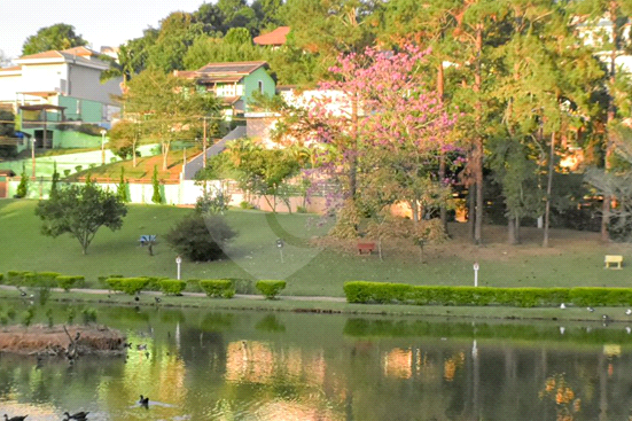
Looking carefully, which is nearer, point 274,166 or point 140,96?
point 274,166

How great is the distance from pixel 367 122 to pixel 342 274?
8.10m

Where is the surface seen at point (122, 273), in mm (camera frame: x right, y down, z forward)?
(-8807, 2865, 42125)

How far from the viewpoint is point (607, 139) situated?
4745 cm

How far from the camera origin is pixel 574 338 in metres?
29.7

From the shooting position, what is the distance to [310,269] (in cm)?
4174

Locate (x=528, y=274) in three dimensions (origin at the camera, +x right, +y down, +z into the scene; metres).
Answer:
(9.21, 2.80, 41.14)

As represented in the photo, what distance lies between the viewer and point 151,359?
2442cm

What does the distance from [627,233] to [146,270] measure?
2395cm

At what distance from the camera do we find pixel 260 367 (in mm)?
23597

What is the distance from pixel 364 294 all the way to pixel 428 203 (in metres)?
8.64

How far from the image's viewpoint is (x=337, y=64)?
48.7m

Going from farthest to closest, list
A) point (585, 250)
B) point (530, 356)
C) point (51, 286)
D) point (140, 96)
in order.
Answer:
point (140, 96)
point (585, 250)
point (51, 286)
point (530, 356)

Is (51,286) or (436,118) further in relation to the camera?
(436,118)

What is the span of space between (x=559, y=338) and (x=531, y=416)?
11.6 metres

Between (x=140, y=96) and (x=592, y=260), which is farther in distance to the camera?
(x=140, y=96)

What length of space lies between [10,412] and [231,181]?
38793 mm

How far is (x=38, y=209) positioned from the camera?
148 ft

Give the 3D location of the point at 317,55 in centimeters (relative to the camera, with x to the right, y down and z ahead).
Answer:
(4, -834, 5068)

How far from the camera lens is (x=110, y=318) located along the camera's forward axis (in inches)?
1272

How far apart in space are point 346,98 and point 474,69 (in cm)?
662

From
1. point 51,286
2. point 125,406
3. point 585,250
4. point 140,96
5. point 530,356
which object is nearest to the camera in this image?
point 125,406

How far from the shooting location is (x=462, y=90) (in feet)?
150
